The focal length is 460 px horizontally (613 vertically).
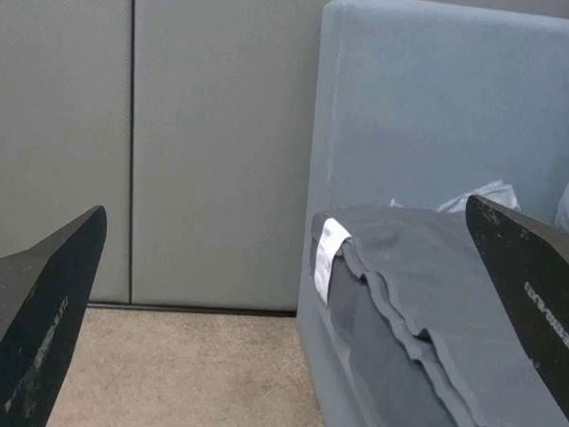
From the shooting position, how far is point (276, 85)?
963 millimetres

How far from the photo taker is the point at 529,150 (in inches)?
36.93

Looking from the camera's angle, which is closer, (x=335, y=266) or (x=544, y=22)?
(x=335, y=266)

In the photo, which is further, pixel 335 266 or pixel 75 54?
pixel 75 54

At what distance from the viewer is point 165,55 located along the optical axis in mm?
910

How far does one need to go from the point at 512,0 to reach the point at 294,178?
54.2cm

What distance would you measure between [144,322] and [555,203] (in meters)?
0.892

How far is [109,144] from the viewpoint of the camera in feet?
3.098

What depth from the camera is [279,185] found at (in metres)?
1.024

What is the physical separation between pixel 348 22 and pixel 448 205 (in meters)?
0.325

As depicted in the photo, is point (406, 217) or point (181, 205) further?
point (181, 205)

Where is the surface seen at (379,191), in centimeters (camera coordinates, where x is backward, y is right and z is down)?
(-91.0, 18.4, -3.2)

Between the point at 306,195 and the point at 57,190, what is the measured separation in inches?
21.59

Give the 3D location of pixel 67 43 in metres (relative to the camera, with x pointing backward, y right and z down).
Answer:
(-0.877, -0.436, -0.255)

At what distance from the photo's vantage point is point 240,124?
38.17 inches

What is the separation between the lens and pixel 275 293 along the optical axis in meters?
1.093

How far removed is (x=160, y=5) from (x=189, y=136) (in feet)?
0.675

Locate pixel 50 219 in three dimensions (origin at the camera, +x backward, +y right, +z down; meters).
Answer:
(-0.970, -0.520, 0.009)

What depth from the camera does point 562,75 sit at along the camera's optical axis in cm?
91.3

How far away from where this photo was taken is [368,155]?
0.888 meters

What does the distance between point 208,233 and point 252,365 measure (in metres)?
0.243
